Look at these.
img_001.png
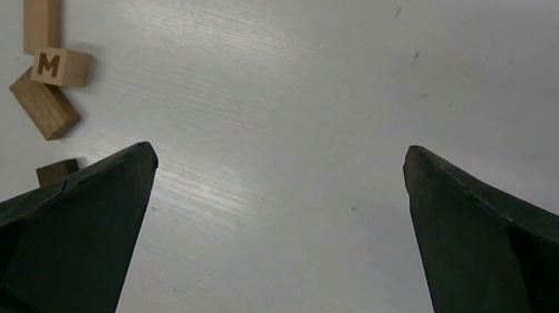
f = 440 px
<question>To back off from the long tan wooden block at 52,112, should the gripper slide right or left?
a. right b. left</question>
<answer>a. right</answer>
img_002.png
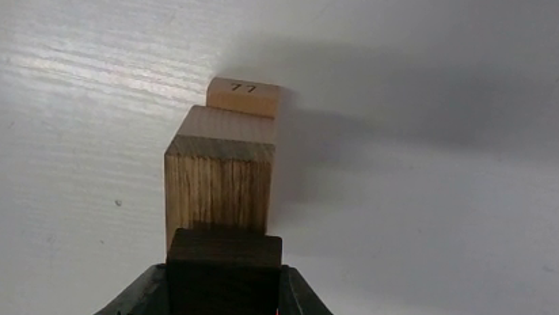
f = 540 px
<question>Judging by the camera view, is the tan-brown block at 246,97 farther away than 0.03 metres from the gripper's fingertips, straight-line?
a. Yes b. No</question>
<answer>a. Yes</answer>
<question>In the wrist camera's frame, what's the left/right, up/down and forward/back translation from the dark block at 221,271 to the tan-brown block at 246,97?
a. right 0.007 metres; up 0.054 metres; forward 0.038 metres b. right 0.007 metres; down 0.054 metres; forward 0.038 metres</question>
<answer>a. right 0.007 metres; up 0.054 metres; forward 0.038 metres</answer>
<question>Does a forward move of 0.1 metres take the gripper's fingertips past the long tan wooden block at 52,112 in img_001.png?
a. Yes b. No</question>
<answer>b. No</answer>
